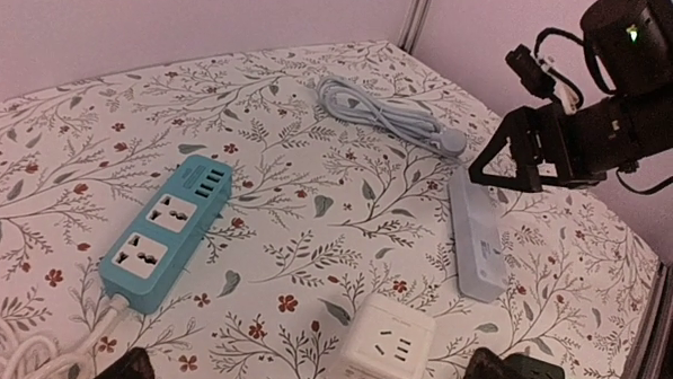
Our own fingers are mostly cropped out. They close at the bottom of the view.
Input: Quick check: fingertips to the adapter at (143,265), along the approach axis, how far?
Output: For the fingertips to be even with the adapter at (143,265), the arm must advance 5.9 inches.
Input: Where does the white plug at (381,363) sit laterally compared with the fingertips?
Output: Lining my fingers up with the white plug at (381,363) takes a sideways move of 1.7 inches right.
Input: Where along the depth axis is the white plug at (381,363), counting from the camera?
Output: The camera is separated from the white plug at (381,363) by 8.5 inches.
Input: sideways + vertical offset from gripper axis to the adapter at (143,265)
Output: To line the gripper up with the adapter at (143,265) in its own frame, it should move 4.9 inches left and 3.3 inches down.
